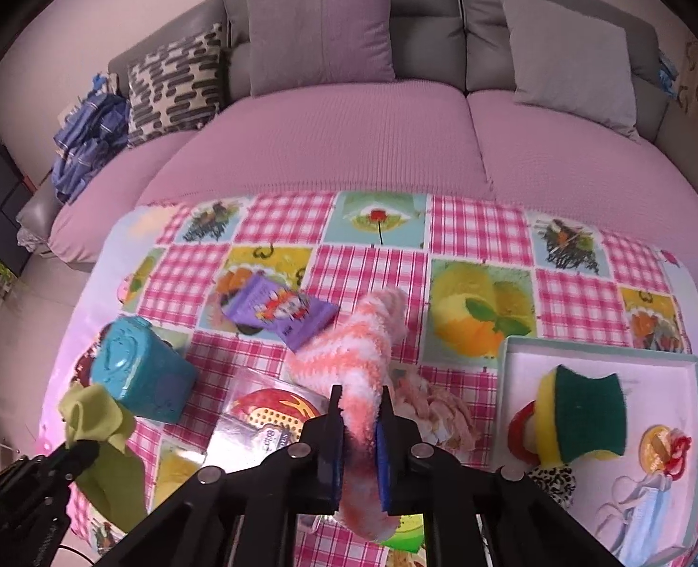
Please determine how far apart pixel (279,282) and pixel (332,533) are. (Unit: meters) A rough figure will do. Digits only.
0.26
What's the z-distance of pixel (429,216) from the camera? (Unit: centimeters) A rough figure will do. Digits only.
34
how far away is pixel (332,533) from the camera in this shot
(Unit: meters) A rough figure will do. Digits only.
0.17
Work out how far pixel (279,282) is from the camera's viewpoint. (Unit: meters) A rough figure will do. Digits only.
0.32
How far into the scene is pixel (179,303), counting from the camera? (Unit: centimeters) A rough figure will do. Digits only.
33
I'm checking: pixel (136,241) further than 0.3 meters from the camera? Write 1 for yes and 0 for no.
1
